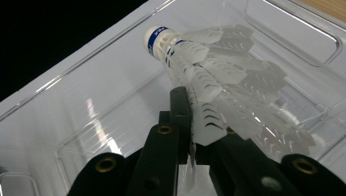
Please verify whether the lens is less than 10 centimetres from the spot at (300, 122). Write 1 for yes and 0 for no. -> 0
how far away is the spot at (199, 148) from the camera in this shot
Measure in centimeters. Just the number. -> 7
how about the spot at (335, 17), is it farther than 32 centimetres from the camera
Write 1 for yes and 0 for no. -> 0
